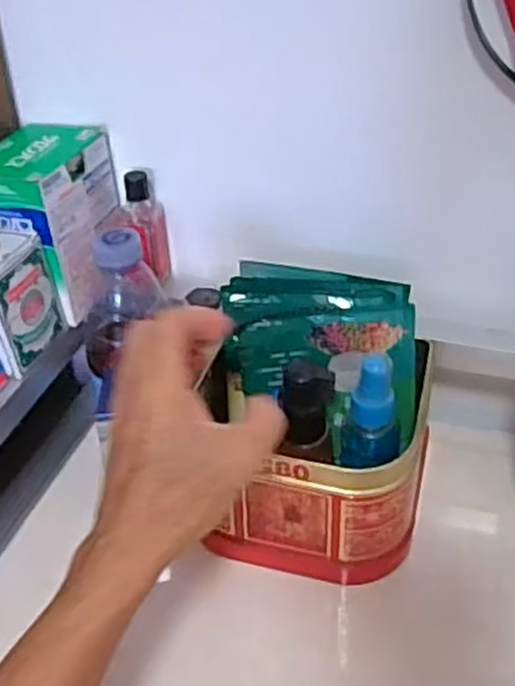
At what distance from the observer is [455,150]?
459mm

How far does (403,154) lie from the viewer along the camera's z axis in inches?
18.72

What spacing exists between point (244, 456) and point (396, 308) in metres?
0.164

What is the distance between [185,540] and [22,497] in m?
0.232

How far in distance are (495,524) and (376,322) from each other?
165 mm

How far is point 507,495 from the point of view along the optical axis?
0.527 metres

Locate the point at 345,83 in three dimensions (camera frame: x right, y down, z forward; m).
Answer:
(0.057, -0.170, 0.471)

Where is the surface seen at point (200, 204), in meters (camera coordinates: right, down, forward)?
(-0.041, -0.102, 0.545)

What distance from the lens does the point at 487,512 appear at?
51.9 centimetres

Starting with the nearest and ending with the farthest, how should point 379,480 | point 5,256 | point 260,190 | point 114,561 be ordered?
point 114,561 → point 379,480 → point 5,256 → point 260,190

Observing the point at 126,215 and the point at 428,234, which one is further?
the point at 126,215

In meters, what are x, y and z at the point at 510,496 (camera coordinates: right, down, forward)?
(0.179, 0.107, 0.526)

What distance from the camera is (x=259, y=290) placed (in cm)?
49.9

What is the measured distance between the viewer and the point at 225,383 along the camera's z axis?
52.9cm

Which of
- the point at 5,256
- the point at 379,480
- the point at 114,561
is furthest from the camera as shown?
the point at 5,256

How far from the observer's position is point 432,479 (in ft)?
1.775

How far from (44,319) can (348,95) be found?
248mm

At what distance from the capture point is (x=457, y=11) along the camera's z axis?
41.1cm

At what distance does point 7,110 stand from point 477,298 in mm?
354

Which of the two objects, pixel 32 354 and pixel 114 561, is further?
pixel 32 354

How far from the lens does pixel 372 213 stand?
50.3 cm

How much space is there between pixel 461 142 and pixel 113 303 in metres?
0.256

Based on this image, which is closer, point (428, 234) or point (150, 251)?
point (428, 234)
